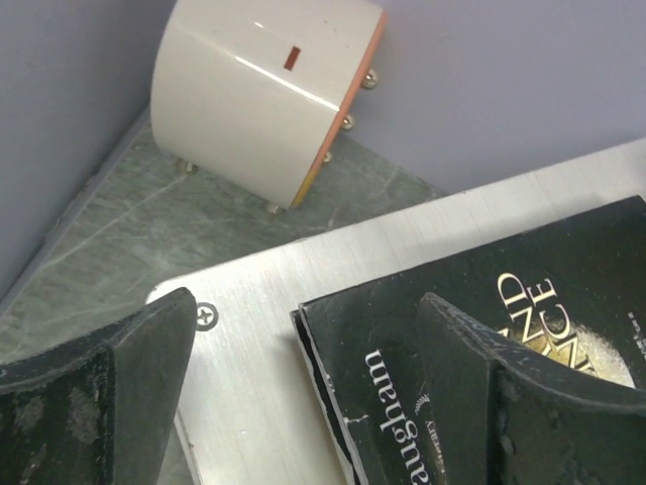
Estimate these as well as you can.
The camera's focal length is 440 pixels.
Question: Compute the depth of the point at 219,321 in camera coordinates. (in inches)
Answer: The camera is 7.1 in from the point at 219,321.

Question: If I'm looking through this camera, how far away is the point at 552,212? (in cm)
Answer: 26.7 cm.

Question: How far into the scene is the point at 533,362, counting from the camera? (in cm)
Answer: The camera is 8.7 cm from the point at 533,362.

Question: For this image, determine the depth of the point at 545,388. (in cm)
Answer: Around 6.8 cm.

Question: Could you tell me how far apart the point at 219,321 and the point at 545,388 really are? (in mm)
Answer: 138 mm

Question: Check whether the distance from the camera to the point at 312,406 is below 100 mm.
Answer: No

